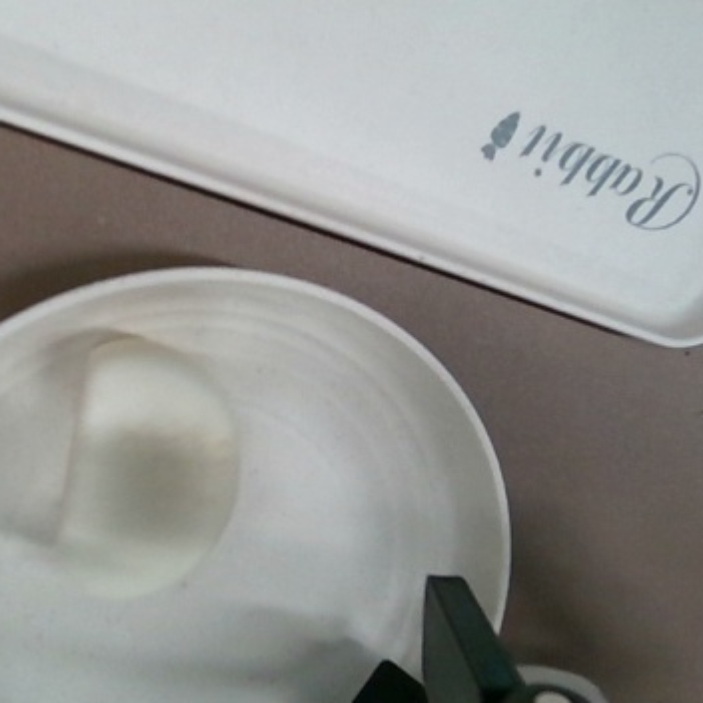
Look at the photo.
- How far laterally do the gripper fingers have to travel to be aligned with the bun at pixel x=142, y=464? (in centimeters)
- Left: 1.8 cm.
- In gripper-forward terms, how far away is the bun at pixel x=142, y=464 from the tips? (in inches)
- About 2.0 in.
